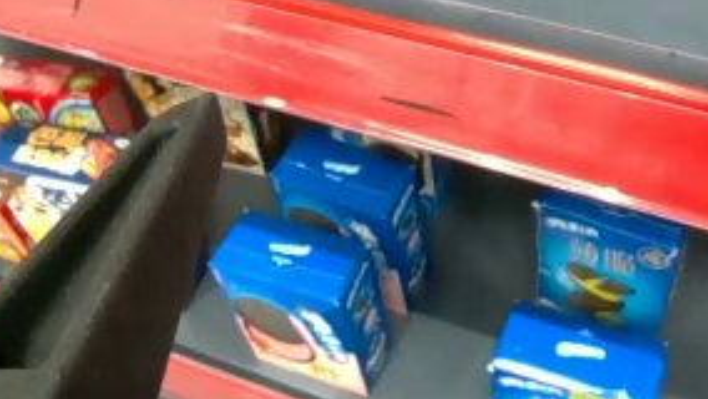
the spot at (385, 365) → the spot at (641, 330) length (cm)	19.4
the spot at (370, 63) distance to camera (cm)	26.6
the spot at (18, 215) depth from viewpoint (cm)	66.2
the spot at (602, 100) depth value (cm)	23.2
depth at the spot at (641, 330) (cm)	57.9
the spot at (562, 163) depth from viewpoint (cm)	25.0
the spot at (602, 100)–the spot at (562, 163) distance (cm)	2.6
